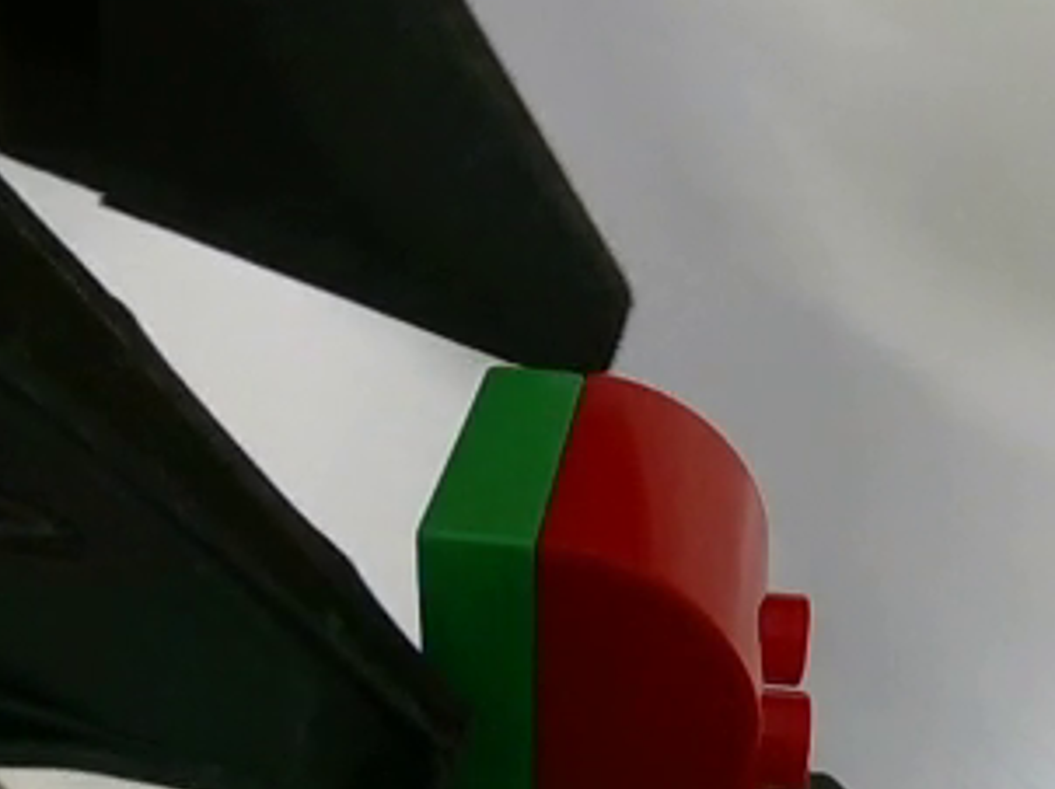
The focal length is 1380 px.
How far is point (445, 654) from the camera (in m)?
0.112
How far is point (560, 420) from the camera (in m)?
0.124
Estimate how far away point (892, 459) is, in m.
0.254
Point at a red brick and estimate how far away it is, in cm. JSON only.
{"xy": [651, 706], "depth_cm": 11.4}
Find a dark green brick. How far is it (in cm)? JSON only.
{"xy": [487, 696], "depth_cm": 11.4}
